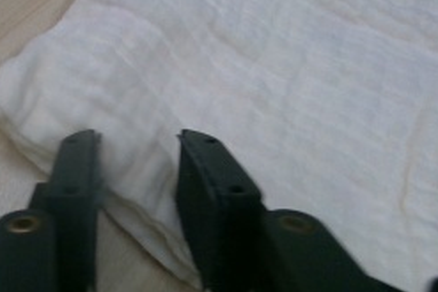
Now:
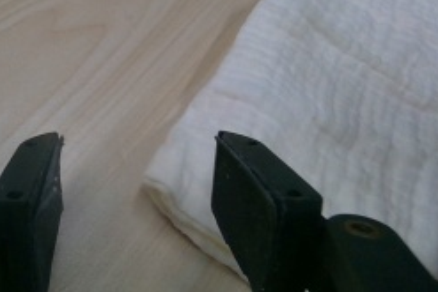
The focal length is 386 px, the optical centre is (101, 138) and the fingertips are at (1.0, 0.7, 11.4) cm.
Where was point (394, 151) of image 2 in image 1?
[308, 66]
